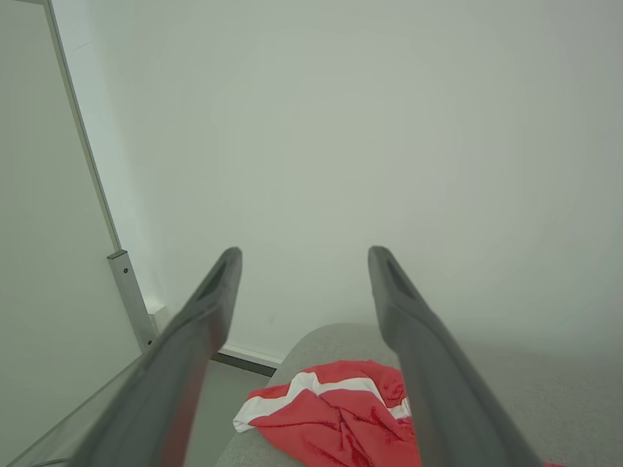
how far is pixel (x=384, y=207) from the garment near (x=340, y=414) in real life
37 cm.
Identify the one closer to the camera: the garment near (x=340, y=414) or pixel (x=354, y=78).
The garment near (x=340, y=414).
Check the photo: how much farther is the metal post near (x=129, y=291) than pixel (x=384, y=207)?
24 cm.
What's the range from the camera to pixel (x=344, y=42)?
54 cm.
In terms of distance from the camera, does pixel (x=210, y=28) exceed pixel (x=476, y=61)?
Yes.
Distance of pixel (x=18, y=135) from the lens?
58 cm.
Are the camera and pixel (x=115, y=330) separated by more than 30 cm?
Yes.
